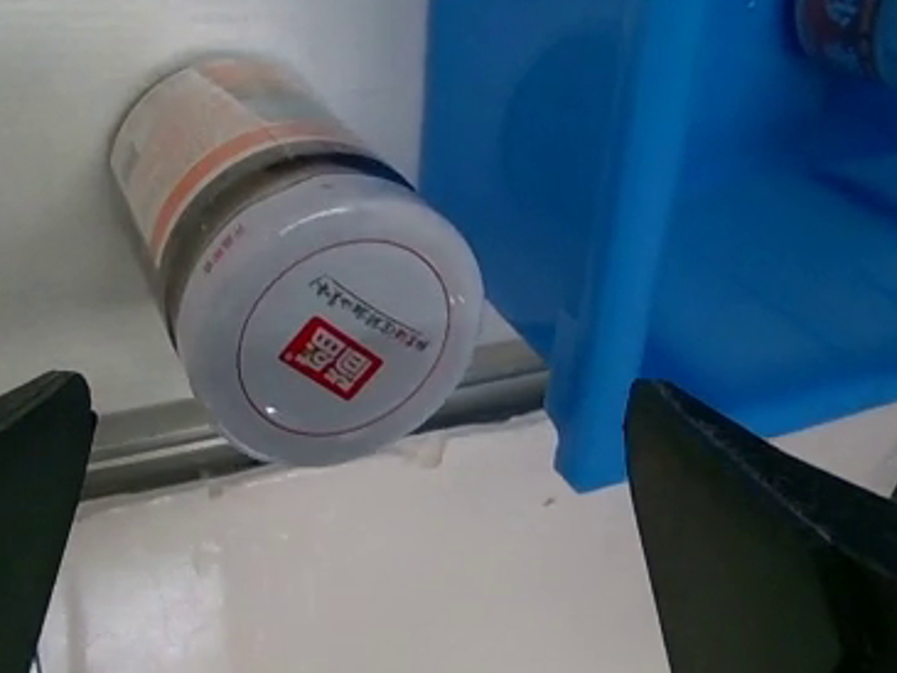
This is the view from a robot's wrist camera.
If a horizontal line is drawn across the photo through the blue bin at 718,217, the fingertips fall below it.
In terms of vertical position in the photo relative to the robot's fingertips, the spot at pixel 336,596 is further down.
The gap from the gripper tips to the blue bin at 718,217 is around 20.8cm.
